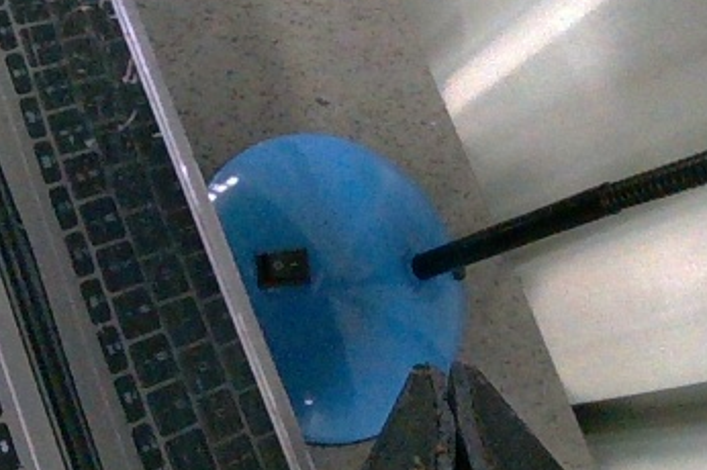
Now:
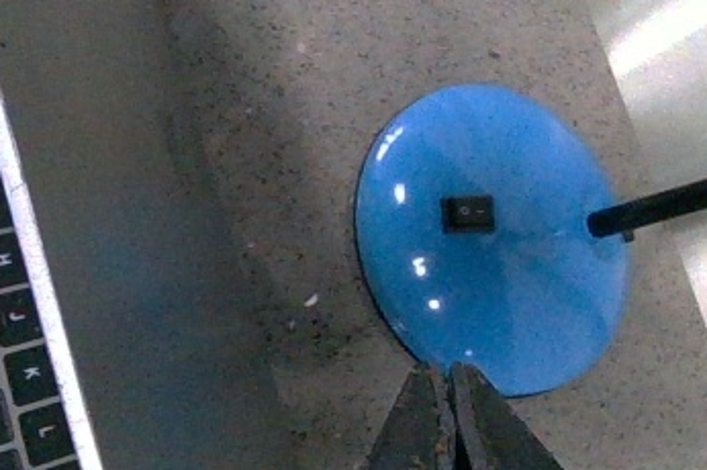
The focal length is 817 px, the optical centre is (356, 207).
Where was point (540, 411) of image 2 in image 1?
hidden
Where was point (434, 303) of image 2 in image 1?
hidden
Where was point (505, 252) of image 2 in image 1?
[332, 300]
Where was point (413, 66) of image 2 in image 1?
[237, 119]
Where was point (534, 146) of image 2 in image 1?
[359, 192]
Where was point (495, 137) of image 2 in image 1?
[318, 187]
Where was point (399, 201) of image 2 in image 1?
hidden
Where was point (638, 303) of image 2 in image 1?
[479, 337]
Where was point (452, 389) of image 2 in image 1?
on the gripper
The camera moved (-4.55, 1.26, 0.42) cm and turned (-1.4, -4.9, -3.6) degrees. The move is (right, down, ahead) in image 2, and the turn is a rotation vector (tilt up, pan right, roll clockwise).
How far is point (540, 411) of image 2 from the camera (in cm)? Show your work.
Same point in image 1: hidden, so can't triangulate
Estimated depth ≈ 35.2 cm
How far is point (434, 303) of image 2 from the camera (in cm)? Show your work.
Same point in image 1: hidden, so can't triangulate
Estimated depth ≈ 32.2 cm
